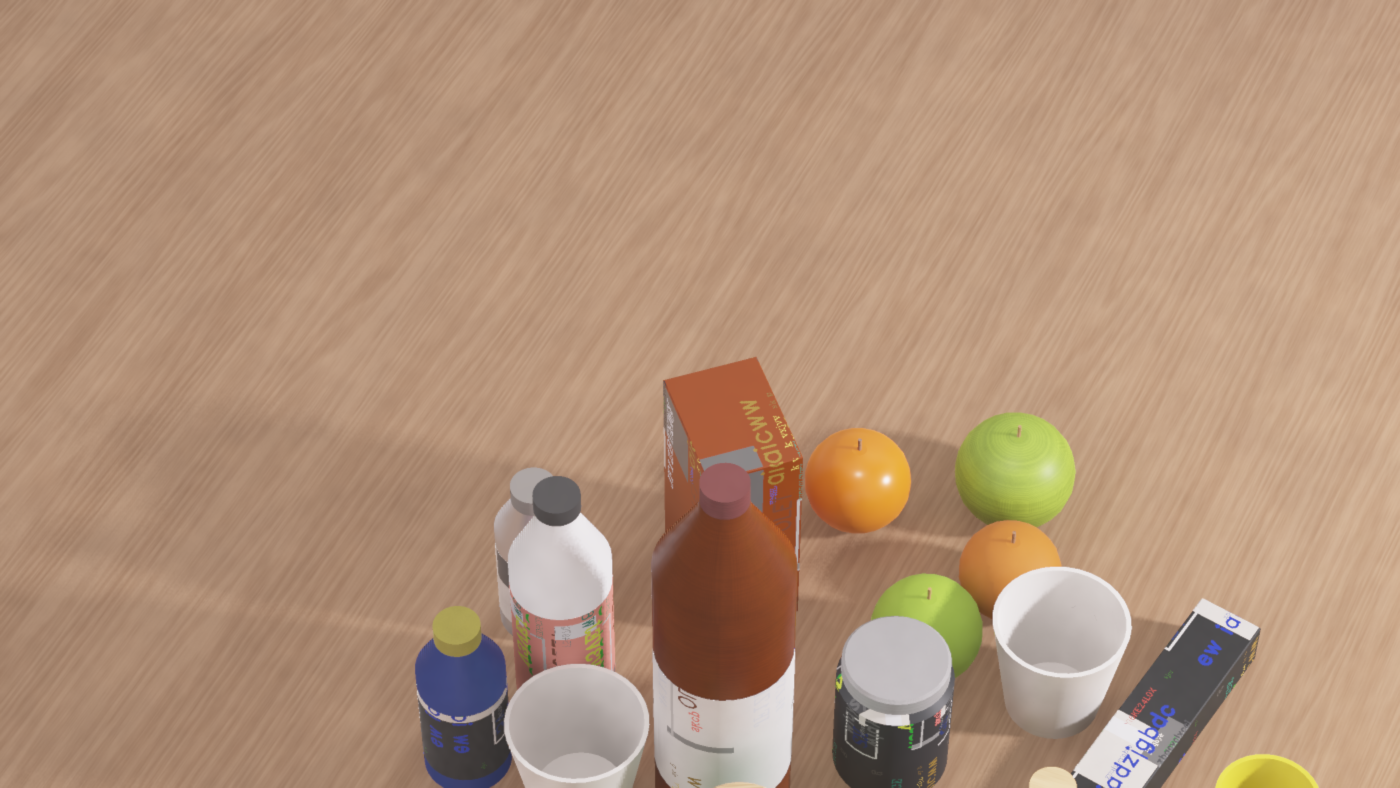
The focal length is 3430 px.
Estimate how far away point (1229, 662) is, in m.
2.25
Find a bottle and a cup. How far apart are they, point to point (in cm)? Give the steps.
Bottle: pixel (462, 703), depth ≈ 215.2 cm
Cup: pixel (577, 728), depth ≈ 223.0 cm
Difference in the image plane ≈ 7.3 cm
Depth difference = 223.0 - 215.2 = 7.8 cm
Distance = √(difference in the image plane² + depth difference²) = √(7.3² + 7.8²) = 10.7 cm
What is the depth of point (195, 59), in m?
2.68
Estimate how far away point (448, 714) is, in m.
2.16
